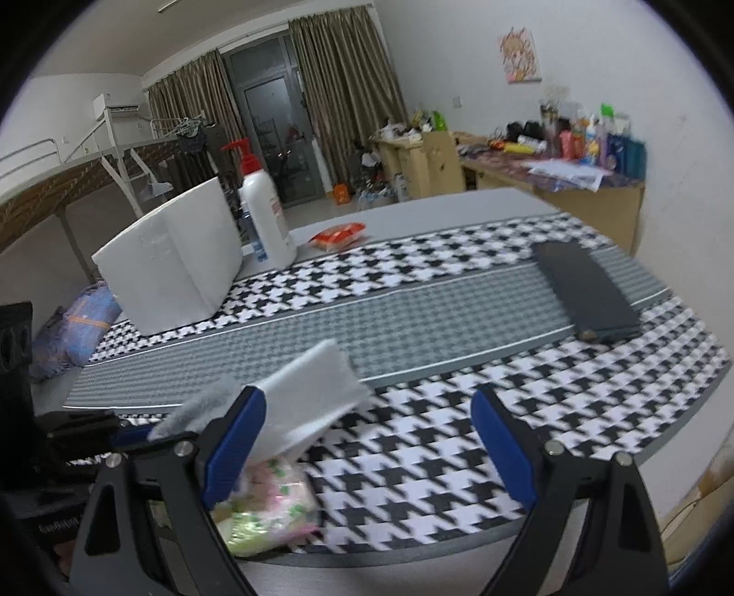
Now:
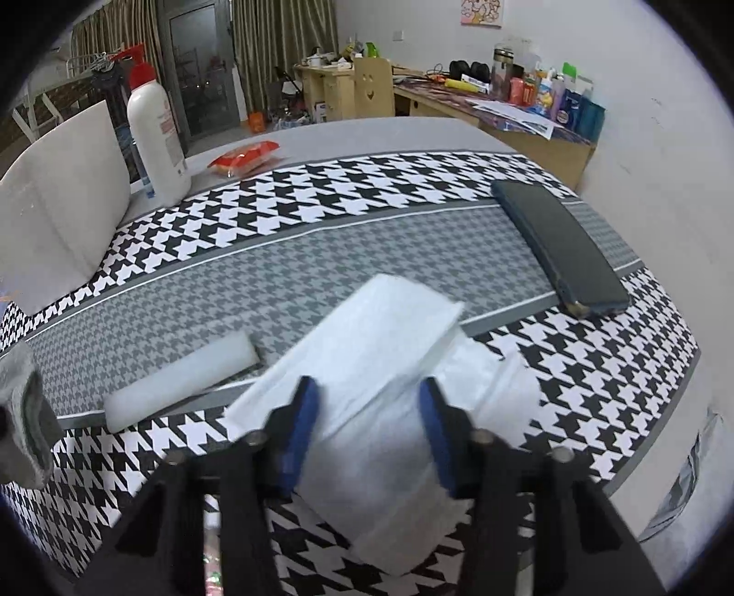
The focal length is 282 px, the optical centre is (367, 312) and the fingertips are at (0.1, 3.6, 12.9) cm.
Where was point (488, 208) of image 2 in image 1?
[525, 268]
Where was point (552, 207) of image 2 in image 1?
[578, 259]
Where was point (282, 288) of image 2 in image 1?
[370, 329]
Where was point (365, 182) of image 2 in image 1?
[432, 255]
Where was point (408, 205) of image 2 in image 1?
[463, 271]
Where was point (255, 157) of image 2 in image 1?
[347, 235]
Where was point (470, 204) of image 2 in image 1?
[511, 266]
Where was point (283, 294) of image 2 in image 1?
[371, 333]
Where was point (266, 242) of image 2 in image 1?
[359, 299]
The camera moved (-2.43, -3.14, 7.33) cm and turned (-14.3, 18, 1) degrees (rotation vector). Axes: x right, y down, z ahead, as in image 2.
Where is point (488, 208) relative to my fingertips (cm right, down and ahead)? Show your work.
Match in image 1: (525, 268)
Lens distortion: too large to triangulate
Estimated depth ~ 22.4 cm
Right of the camera ~ 10.9 cm
Down from the camera ~ -9.3 cm
From the fingertips = (right, down, depth) - fingertips = (10.9, -9.3, 22.4) - (0.1, 3.6, 12.9) = (10.8, -12.9, 9.5) cm
Is that point where the fingertips would close? no
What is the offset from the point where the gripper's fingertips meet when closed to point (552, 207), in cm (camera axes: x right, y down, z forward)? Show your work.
Match in image 1: (578, 259)
Lens distortion: too large to triangulate
Estimated depth ~ 21.3 cm
Right of the camera ~ 17.6 cm
Down from the camera ~ -10.0 cm
From the fingertips = (right, down, depth) - fingertips = (17.6, -10.0, 21.3) - (0.1, 3.6, 12.9) = (17.5, -13.6, 8.4) cm
Is that point where the fingertips would close? no
